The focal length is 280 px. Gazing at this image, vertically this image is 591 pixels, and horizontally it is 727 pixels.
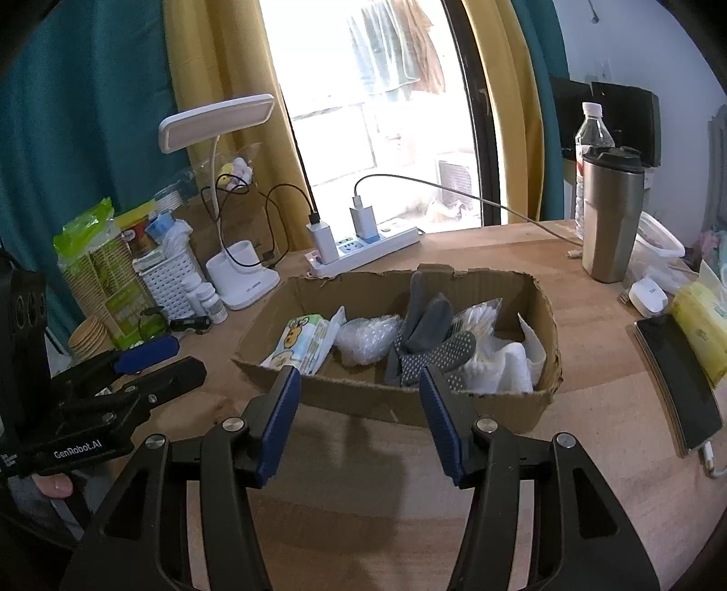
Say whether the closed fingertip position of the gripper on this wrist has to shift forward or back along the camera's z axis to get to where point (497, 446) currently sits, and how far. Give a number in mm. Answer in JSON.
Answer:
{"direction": "back", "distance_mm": 64}

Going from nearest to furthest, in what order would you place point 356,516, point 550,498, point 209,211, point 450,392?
point 550,498
point 450,392
point 356,516
point 209,211

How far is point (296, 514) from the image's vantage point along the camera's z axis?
6.36 inches

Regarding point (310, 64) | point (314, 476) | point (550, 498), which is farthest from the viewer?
point (310, 64)

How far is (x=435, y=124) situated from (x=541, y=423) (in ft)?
5.527

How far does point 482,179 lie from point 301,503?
129.8 cm

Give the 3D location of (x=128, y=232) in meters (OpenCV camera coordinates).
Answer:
(-0.376, -0.106, 0.333)

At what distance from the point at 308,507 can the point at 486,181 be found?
1.304 metres

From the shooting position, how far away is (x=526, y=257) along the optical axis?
0.351 meters

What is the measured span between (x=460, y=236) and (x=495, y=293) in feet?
0.798

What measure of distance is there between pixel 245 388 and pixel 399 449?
183mm

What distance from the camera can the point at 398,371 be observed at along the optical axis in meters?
0.219

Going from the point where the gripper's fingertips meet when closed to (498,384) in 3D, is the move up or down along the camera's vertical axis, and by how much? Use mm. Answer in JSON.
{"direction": "down", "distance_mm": 20}

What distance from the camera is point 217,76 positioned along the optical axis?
0.413m

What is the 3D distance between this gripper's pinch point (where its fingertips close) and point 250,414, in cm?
6.0

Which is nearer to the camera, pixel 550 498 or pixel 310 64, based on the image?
pixel 550 498

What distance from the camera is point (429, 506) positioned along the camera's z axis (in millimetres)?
150

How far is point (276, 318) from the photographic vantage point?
0.294 m

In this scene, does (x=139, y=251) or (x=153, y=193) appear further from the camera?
(x=153, y=193)

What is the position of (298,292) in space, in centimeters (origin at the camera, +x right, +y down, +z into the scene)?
(-7.1, -0.6, 32.0)

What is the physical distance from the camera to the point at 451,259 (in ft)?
1.317

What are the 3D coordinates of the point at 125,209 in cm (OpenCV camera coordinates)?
(-55.7, -20.8, 47.0)

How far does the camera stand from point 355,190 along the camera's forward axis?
1.430 ft

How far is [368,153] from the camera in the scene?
5.505 ft

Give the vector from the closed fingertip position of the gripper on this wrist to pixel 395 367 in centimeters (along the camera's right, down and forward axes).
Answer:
(2.8, 2.1, 9.2)

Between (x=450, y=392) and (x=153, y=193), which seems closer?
(x=450, y=392)

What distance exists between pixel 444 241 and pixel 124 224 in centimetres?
54.2
